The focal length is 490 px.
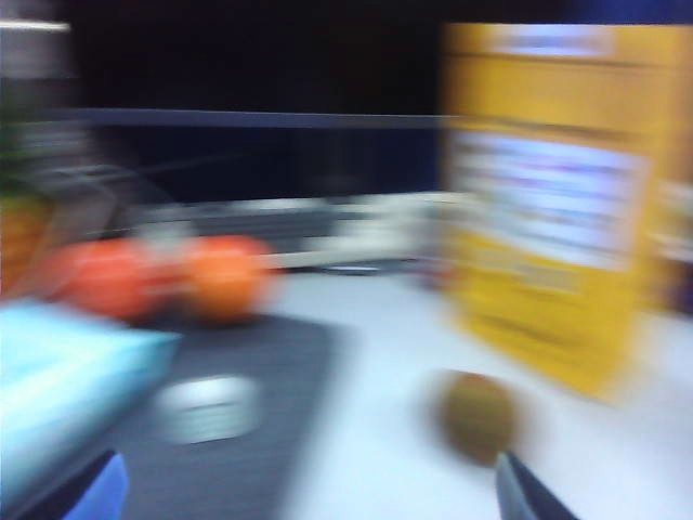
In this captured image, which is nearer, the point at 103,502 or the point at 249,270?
the point at 103,502

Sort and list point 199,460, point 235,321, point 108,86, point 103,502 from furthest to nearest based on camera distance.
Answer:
point 108,86
point 235,321
point 199,460
point 103,502

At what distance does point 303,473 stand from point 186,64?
39.5 cm

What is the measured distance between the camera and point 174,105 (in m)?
0.50

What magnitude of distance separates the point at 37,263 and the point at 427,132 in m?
0.52

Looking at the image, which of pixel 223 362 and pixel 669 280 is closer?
pixel 223 362

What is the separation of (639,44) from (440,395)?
254 millimetres

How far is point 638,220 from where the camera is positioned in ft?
1.09

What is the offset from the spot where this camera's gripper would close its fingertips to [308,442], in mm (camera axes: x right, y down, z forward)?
(-21, 78, 219)

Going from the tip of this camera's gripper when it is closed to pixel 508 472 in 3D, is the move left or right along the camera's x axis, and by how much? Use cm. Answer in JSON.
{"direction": "right", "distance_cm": 3.6}

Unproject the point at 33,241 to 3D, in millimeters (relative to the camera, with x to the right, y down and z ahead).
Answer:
(-283, -18, 434)

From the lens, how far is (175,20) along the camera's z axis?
1.528 ft

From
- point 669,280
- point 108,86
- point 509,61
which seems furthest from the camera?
point 669,280

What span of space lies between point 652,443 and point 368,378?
21.2 cm

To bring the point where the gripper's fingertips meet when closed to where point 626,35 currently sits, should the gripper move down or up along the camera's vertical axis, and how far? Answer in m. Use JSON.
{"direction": "up", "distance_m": 0.178}

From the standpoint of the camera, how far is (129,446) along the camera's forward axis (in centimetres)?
29.9

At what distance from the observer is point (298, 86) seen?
1.736 feet

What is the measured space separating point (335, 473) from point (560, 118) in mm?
285

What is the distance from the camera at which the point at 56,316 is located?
0.36 m

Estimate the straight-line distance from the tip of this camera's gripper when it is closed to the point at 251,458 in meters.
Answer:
0.22

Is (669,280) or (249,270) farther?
(669,280)

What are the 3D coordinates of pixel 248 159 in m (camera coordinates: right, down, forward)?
(-0.144, -0.136, 0.661)

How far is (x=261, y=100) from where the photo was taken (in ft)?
1.72

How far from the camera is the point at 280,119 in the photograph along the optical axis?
0.54 m

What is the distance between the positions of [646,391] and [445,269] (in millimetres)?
217

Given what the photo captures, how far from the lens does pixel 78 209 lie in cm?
50.6

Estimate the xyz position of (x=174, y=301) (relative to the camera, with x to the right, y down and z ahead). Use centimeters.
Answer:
(-16.5, 3.7, 45.0)
